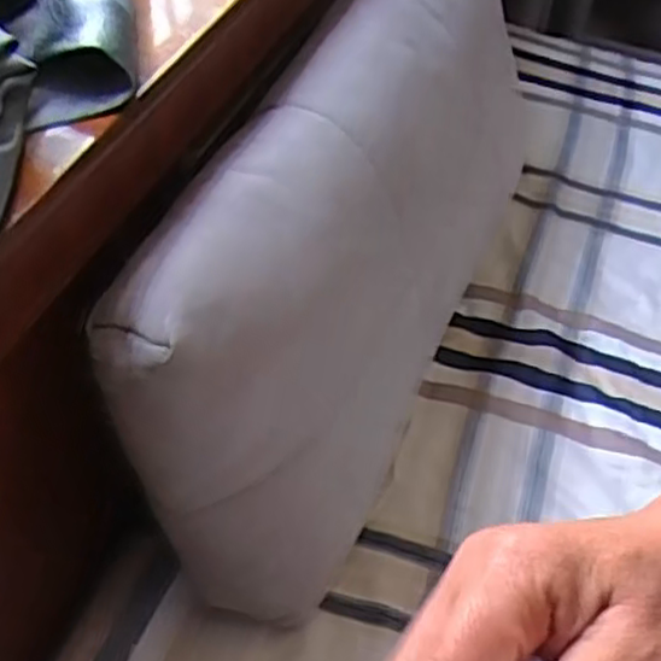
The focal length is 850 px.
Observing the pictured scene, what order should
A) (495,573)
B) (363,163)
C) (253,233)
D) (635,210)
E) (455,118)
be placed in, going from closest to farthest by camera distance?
(495,573) → (253,233) → (363,163) → (455,118) → (635,210)

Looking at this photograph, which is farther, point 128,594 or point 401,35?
point 401,35

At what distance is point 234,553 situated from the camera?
67.0 centimetres

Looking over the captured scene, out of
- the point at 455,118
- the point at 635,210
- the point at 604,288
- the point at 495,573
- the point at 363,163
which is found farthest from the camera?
the point at 635,210

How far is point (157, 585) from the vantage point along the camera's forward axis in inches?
29.34

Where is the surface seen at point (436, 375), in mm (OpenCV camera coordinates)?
(118, 50, 949)

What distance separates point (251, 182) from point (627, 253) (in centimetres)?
66.4

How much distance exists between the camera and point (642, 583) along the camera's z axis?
0.853 ft

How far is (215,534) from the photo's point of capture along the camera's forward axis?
25.64 inches

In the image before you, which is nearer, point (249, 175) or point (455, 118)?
point (249, 175)

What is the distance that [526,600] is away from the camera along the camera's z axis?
9.98 inches

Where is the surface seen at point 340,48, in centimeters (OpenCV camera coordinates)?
(0.9, -26.4, 78.6)

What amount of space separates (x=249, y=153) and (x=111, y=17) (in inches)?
5.41

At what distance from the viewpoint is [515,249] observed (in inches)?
42.88

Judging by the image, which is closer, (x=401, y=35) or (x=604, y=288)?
(x=401, y=35)

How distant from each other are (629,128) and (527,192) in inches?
10.35

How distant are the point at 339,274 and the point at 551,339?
398 millimetres

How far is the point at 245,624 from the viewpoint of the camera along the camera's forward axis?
74.9 centimetres

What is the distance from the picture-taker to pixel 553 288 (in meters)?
1.069

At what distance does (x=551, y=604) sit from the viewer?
256 millimetres

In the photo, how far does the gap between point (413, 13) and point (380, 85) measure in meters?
0.109

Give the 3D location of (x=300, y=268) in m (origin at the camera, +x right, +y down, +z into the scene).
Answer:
(-0.022, -0.046, 0.624)

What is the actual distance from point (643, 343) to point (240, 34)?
62.9 cm
